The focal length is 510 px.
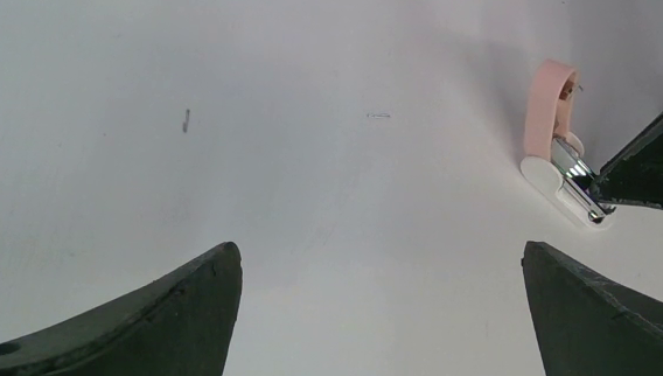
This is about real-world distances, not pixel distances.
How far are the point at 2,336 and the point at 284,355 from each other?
11.7cm

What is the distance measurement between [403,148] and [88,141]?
0.157 meters

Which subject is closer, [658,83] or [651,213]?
[651,213]

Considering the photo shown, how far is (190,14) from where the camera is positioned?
280mm

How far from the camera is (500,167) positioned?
0.283m

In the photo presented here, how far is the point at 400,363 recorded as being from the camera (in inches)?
9.63

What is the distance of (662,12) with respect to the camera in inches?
13.28

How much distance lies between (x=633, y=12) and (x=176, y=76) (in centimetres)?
30.5

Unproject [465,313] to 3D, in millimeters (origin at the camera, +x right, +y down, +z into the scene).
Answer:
(70, 66, 256)

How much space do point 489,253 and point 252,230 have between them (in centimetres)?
12.6

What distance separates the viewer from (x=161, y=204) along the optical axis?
25.0 cm

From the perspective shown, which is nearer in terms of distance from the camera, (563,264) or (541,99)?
(563,264)

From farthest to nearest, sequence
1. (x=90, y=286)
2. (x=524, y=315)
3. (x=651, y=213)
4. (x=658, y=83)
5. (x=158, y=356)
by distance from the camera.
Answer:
(x=658, y=83) > (x=651, y=213) > (x=524, y=315) > (x=90, y=286) > (x=158, y=356)

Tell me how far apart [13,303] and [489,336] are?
22.1 centimetres

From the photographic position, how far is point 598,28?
0.324 m

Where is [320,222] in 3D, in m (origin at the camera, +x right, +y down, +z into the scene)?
(-0.005, 0.018, 0.259)

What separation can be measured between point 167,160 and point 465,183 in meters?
0.156

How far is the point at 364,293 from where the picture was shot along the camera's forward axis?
0.826 feet

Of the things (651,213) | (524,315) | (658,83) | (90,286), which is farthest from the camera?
(658,83)

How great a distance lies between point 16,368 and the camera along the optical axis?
65 millimetres

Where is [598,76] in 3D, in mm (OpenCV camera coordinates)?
(175, -73, 313)

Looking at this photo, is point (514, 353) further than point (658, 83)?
No

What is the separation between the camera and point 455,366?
0.813ft
